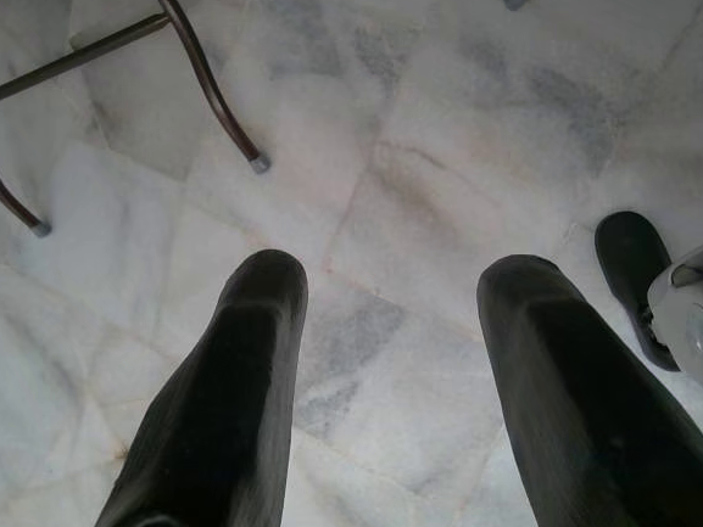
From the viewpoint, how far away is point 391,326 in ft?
2.18

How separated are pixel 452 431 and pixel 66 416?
2.230 ft

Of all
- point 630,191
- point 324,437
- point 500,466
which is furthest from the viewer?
point 324,437

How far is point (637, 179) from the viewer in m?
0.56

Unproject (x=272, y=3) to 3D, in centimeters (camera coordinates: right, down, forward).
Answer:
(-11.3, -37.0, 70.3)

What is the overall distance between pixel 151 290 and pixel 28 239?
282mm

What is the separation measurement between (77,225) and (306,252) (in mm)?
431

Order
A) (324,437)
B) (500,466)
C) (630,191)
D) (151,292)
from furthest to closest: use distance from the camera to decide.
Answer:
(151,292)
(324,437)
(500,466)
(630,191)

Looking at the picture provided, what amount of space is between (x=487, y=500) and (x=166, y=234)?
0.60 m

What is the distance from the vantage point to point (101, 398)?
85.6 cm

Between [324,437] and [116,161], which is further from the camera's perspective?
[116,161]

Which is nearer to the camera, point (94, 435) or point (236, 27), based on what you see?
point (236, 27)

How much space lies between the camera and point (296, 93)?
69.9 cm

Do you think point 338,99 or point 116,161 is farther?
point 116,161

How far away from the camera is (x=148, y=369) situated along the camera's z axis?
32.10 inches

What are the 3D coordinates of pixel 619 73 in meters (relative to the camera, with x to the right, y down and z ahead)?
(0.309, -0.219, 0.568)

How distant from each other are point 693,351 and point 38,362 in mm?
980

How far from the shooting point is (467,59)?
0.62 metres

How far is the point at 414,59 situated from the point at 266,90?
0.714ft

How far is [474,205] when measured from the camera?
0.62 m

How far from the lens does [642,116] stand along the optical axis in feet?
1.84

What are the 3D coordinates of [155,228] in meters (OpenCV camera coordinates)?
(-0.309, -0.055, 0.790)

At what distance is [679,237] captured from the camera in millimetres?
555
